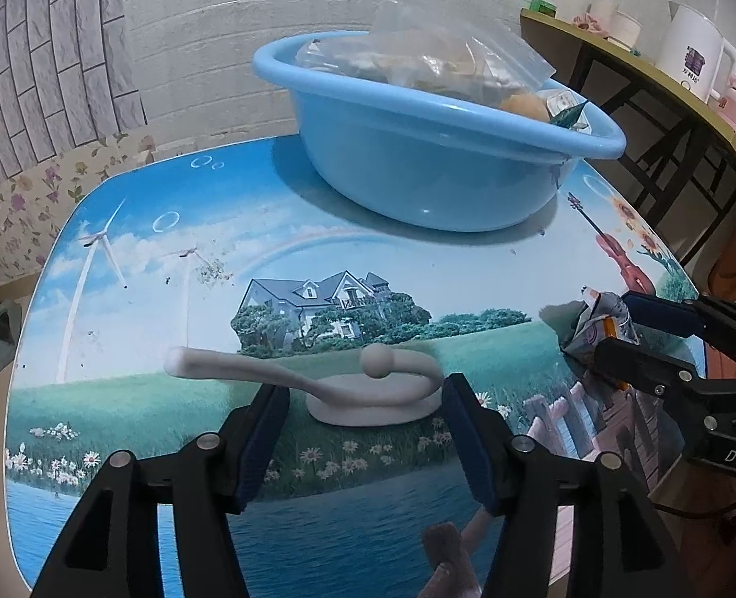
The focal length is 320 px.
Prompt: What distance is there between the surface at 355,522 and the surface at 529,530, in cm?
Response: 7.5

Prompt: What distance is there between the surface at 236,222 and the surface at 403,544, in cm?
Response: 19.5

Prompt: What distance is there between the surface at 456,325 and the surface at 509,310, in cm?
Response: 3.5

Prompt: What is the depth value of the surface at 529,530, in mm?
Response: 45

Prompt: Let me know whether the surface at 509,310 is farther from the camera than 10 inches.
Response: no

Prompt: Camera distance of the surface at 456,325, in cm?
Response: 15.5

